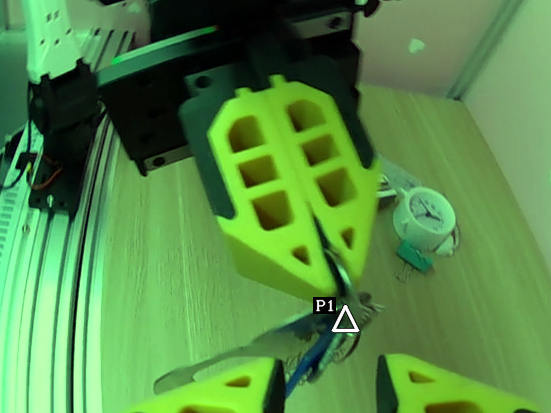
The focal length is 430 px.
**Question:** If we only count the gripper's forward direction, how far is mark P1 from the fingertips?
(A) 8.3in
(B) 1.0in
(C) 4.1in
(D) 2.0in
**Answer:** B

